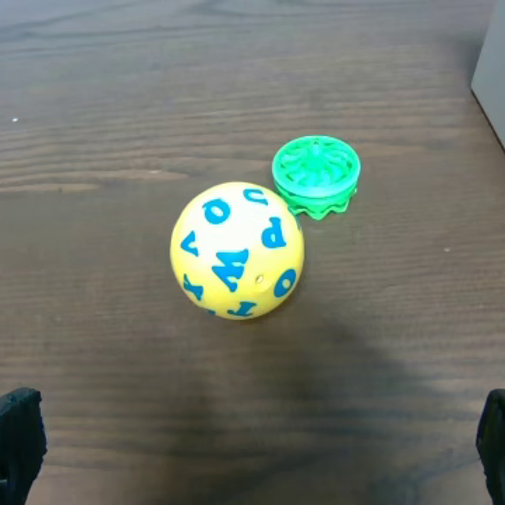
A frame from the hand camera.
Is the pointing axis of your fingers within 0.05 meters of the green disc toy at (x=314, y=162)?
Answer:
Yep
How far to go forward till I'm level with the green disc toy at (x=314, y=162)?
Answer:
Roughly 19.7 centimeters
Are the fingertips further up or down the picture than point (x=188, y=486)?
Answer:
Up
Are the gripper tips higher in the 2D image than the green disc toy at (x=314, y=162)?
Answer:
Nope
